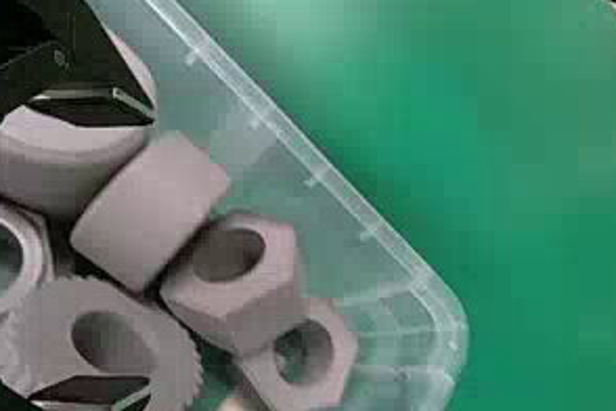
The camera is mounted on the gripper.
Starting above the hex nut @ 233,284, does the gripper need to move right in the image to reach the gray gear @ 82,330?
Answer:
No.
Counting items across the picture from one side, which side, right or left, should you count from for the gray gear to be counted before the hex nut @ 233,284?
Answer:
Left.
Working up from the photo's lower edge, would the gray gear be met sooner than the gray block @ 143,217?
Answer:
Yes.
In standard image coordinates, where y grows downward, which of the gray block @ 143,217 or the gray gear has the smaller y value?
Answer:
The gray block.
